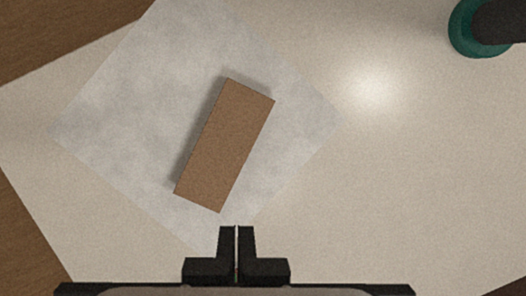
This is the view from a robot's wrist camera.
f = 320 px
fingertips to the spot at pixel (x=66, y=118), forward component along the gripper's axis only? Tell me briefly.
Answer: 27.8 cm forward.
If the end effector travels 40 cm straight along where it's pointed, does it stop short of the box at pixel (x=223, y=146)? Yes or no?
Answer: no
After a 60 cm push forward along its pointing axis, is the end effector still shy of the spot at pixel (x=280, y=233)? Yes or no?
Answer: no
Where does the box sit, left or right, with respect to the gripper? Tell me briefly.
Answer: Left!
